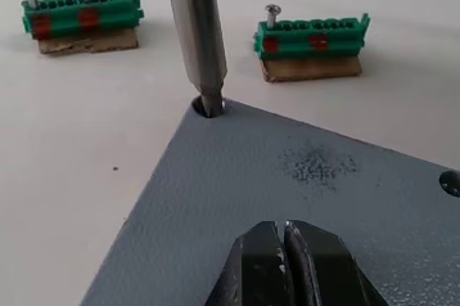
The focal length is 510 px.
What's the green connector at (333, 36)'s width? I'd estimate 1.4 centimeters.
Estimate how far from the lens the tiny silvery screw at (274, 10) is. It's 20.4 centimeters away.
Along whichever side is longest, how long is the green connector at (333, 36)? My estimate is 4.8 centimeters.
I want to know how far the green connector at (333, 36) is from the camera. Around 21.2 centimeters.
